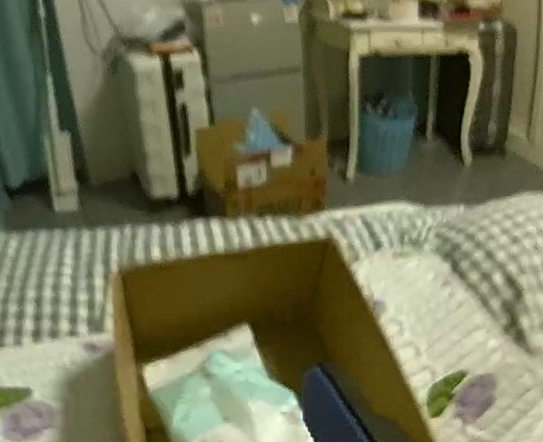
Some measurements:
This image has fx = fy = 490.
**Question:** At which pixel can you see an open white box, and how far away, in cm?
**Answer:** The camera can't see the open white box from here.

